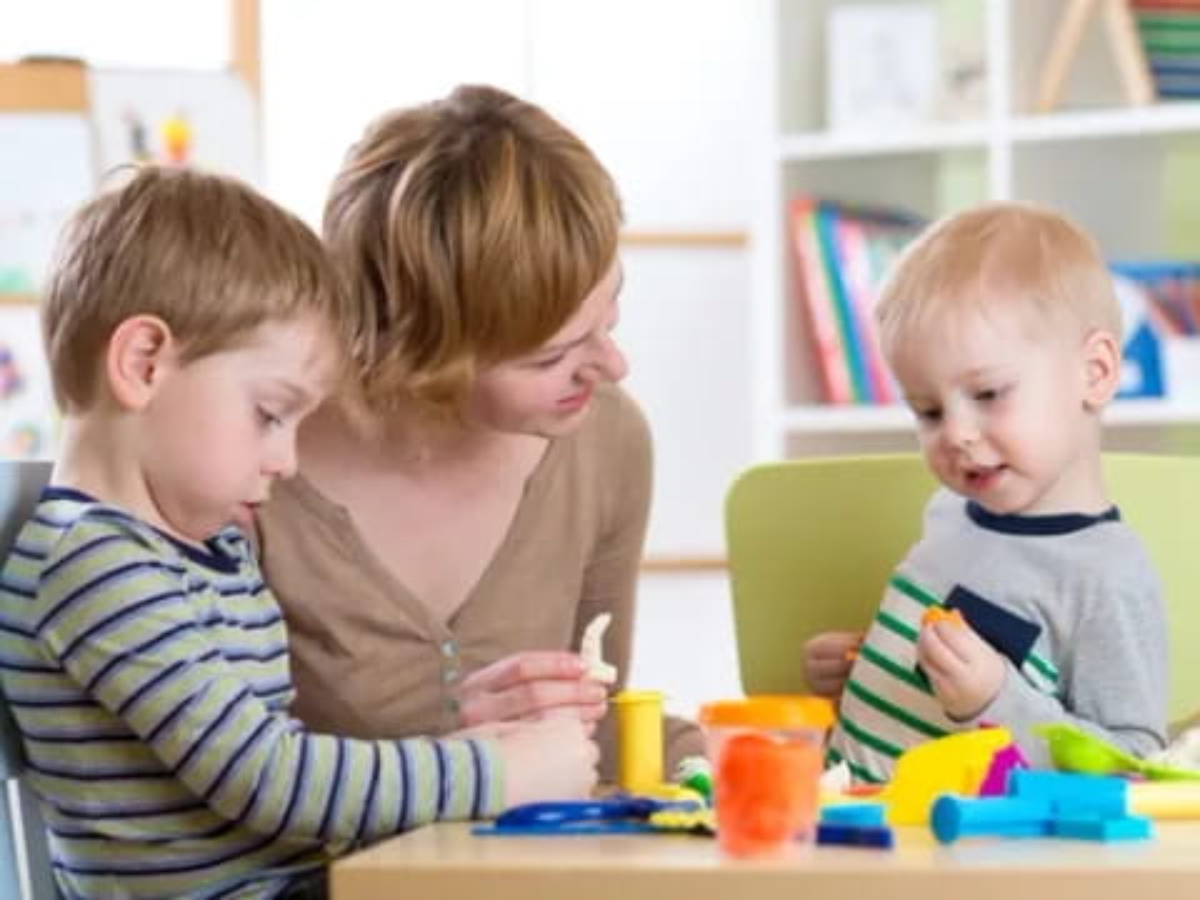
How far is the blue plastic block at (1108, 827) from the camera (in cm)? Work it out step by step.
Edge pixels: (1051, 830), (1154, 828)
Physical span across the view ≈ 4.8 cm
Span in pixels = √((1154 - 1051)² + (830 - 828)²) = 103 px
Focal length ≈ 3710 px
Distance = focal length × physical span / span in pixels = 3710 × 4.8 / 103 = 172.9 cm
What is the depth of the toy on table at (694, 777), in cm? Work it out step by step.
Edge pixels: (705, 759), (705, 803)
Physical span across the view ≈ 2.3 cm
Span in pixels = 803 - 759 = 44 px
Distance = focal length × physical span / span in pixels = 3710 × 2.3 / 44 = 193.9 cm
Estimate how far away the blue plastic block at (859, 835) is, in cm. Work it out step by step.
Edge pixels: (816, 834), (894, 839)
Physical span across the view ≈ 3.7 cm
Span in pixels = √((894 - 816)² + (839 - 834)²) = 78 px
Distance = focal length × physical span / span in pixels = 3710 × 3.7 / 78 = 176.0 cm
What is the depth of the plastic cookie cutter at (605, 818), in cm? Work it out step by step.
Edge pixels: (474, 833), (706, 828)
Physical span across the view ≈ 11.3 cm
Span in pixels = √((706 - 474)² + (833 - 828)²) = 232 px
Distance = focal length × physical span / span in pixels = 3710 × 11.3 / 232 = 180.7 cm
